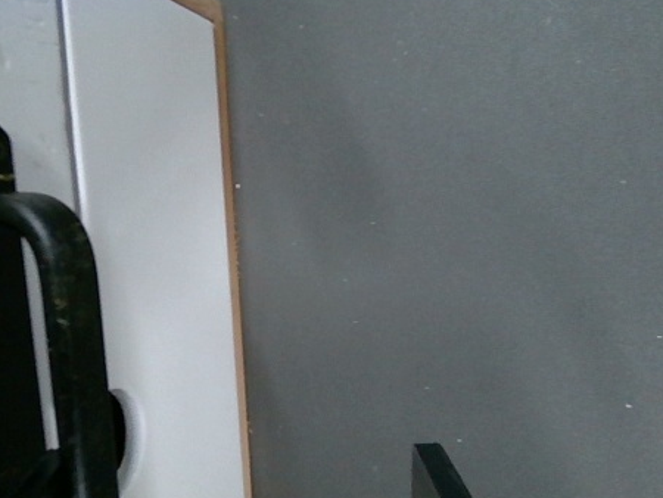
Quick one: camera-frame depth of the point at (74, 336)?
12.5 centimetres.
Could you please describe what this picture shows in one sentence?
A plain grey surface with small pale specks fills most of the view, with a white panel with a brown edge on the left and black parts at the left and bottom edges.
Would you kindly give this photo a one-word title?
Surfaces
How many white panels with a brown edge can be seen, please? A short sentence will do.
There is one white panel with a brown edge.
